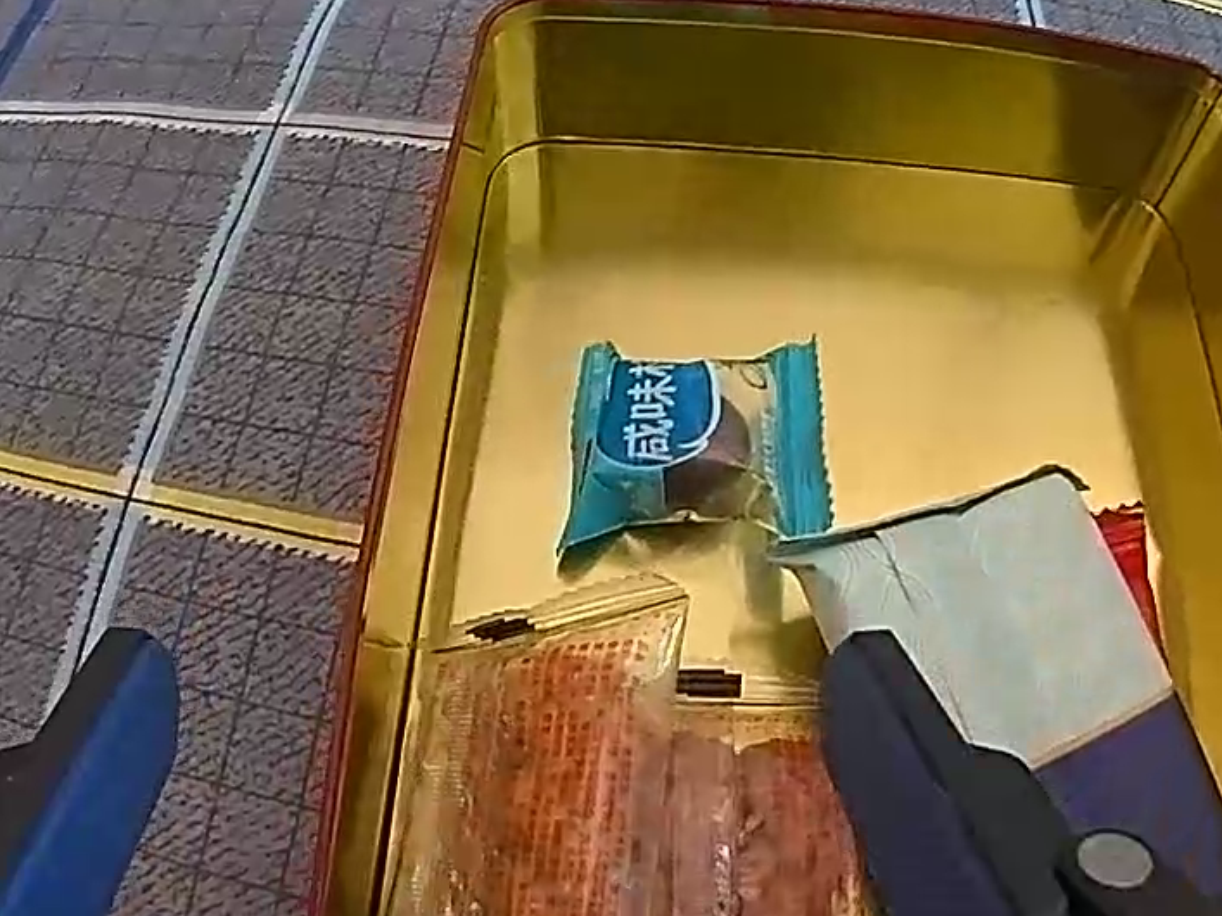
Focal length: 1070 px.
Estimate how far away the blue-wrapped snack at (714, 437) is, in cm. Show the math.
Real size: about 4.6 cm
Opposite edges: (572, 448), (820, 429)
Apparent size = sqrt((820 - 572)^2 + (448 - 429)^2) = 249 px
Distance from the camera = focal length * real size / apparent size = 1070 * 4.6 / 249 = 19.8 cm
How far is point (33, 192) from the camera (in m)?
0.264
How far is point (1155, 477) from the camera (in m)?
0.198
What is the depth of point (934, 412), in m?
0.211
